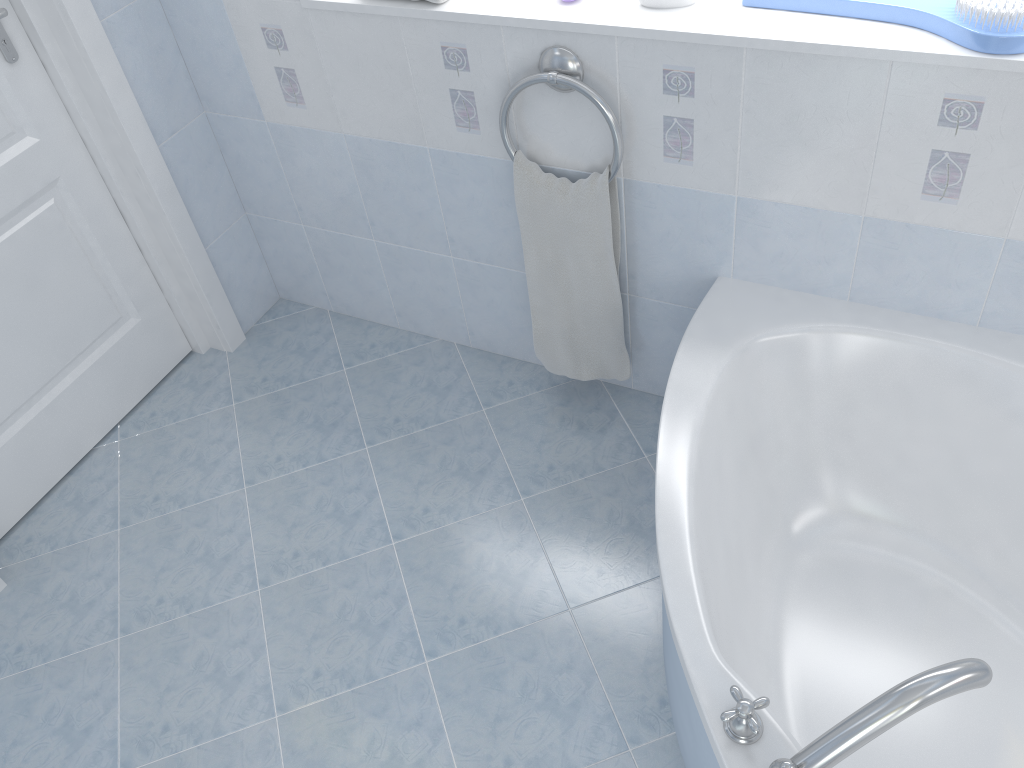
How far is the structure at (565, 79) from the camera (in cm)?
189.4
